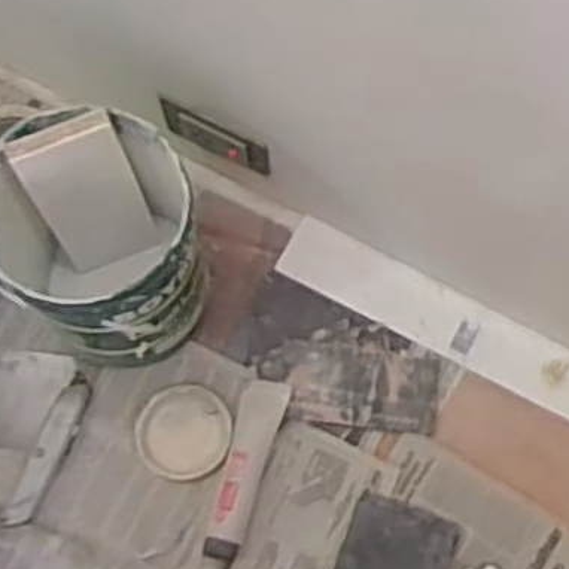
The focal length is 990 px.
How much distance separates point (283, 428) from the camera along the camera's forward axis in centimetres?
93.8

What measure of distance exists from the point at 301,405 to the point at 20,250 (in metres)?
0.30

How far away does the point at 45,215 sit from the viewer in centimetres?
88.4

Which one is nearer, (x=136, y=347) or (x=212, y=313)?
(x=136, y=347)

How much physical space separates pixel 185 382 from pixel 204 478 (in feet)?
0.32

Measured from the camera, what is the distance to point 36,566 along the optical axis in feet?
3.00

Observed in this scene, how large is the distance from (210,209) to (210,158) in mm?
53

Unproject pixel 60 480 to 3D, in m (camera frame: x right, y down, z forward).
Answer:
(-0.213, 0.186, 0.938)

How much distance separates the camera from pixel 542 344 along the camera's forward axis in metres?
0.99

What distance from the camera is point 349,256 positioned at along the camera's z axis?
3.302 feet

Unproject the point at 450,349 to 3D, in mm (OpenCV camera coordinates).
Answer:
(167, 65, 988)

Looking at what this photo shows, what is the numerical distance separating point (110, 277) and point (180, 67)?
8.21 inches

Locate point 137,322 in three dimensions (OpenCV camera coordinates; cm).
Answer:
(-12.4, 3.3, 84.4)

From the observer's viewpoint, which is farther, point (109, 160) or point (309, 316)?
point (309, 316)

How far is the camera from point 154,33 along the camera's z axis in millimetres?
928

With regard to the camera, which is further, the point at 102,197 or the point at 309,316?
the point at 309,316

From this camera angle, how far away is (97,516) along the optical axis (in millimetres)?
921

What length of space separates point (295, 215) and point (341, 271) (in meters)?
0.08

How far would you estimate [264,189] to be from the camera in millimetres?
1015

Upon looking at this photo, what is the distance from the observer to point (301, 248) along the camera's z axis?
39.91 inches

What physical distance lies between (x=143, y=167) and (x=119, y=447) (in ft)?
0.88
